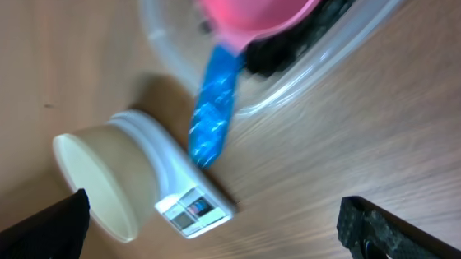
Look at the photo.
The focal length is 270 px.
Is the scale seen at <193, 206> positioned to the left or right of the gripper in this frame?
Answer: Left.
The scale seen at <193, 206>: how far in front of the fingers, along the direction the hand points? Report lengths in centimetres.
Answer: 21.3 cm.
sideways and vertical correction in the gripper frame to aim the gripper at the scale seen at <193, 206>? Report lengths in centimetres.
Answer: Left: 3.5 cm, then down: 20.8 cm.
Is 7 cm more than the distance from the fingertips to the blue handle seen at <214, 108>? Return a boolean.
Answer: False
